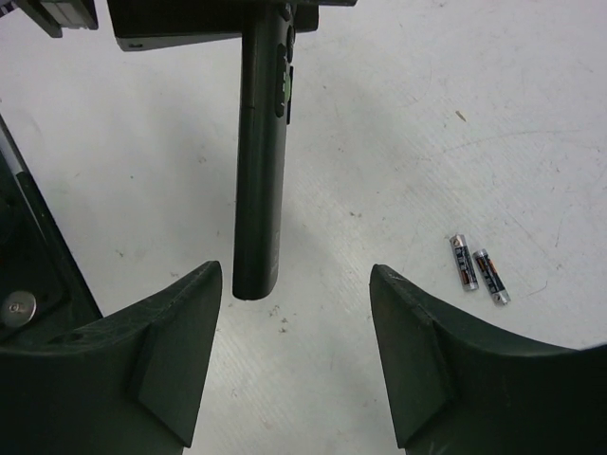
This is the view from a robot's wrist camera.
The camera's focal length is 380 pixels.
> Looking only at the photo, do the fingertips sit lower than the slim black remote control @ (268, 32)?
Yes.
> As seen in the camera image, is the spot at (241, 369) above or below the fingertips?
Below.
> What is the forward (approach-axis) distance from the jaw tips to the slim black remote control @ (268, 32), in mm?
34 mm.
